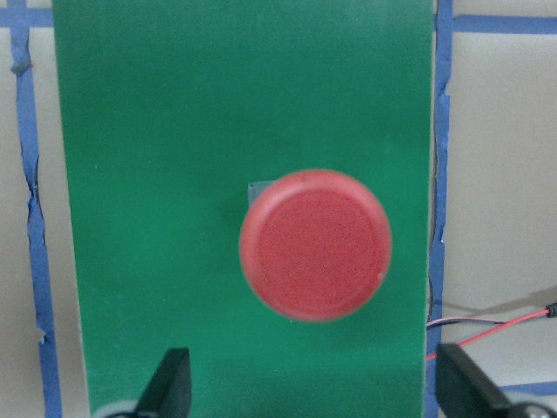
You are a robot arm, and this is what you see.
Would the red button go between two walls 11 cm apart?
Yes.
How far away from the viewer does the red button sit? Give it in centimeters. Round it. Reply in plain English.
That's 14 cm.
